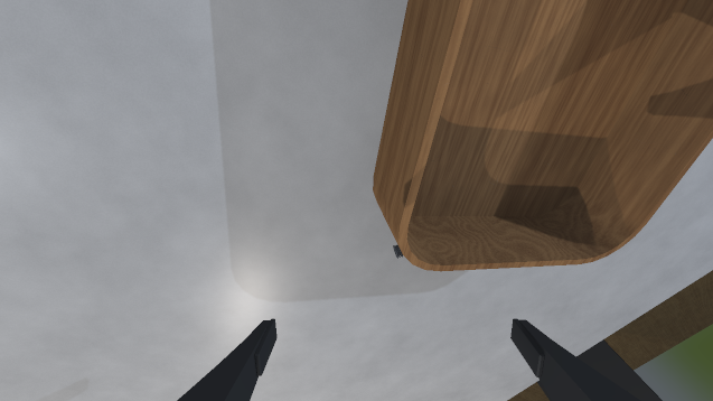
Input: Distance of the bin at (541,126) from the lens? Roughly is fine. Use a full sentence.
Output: Relative to the camera, the bin at (541,126) sits at a depth of 239 mm.
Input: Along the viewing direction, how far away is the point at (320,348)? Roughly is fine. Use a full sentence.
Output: The camera sees the point at (320,348) at a depth of 338 mm.
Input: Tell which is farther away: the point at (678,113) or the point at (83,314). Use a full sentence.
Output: Of the point at (678,113) and the point at (83,314), the more remote from the camera is the point at (83,314).
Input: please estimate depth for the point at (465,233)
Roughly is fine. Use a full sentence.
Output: In camera coordinates, the point at (465,233) has a depth of 250 mm.
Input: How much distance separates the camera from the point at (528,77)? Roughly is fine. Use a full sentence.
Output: The z-distance from the camera to the point at (528,77) is 215 mm.
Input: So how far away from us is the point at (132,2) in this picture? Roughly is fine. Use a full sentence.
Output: From the lens, the point at (132,2) is about 153 mm away.
